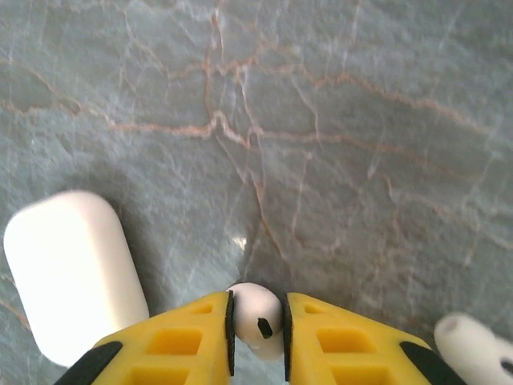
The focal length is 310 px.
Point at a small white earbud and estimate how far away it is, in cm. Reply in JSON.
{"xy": [253, 309], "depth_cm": 8.7}
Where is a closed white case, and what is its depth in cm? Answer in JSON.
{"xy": [70, 277], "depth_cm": 9.7}
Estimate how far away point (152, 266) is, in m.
0.110
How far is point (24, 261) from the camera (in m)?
0.102
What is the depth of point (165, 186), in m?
0.103
